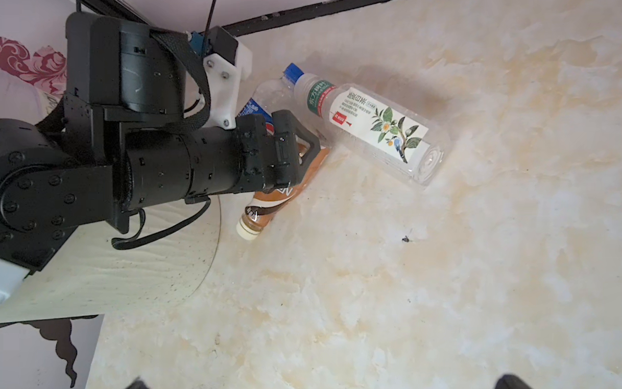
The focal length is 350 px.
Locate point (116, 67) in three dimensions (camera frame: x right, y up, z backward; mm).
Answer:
(-123, 76, -228)

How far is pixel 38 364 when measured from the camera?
63.1 centimetres

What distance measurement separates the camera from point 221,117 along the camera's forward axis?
1.077 feet

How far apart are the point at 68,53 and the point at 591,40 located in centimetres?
43.6

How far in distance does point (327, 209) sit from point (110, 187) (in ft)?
0.853

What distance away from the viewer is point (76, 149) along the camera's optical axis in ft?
0.801

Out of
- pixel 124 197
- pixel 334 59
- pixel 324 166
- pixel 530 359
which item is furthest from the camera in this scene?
pixel 334 59

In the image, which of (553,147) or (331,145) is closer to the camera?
(553,147)

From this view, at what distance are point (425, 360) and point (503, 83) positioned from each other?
27.6 cm

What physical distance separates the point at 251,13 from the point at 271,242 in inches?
15.31

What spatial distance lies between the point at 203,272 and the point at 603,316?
1.524 feet

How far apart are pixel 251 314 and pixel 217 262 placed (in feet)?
0.323

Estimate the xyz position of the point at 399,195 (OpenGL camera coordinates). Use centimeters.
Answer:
(10.0, -0.1, -39.4)

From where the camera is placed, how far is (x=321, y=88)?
42.6cm

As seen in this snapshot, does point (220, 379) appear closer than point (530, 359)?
No

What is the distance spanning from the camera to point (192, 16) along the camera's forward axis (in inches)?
26.38

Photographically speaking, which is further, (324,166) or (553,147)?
(324,166)

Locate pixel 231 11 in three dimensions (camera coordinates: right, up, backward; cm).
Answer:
(-14.1, 30.5, -63.1)

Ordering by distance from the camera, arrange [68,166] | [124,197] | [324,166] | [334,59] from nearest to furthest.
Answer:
[68,166] → [124,197] → [324,166] → [334,59]

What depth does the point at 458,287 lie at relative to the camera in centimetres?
33.8

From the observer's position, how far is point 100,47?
0.719 ft

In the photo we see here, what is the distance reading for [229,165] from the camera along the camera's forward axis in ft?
1.033

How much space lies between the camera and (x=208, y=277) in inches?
20.69
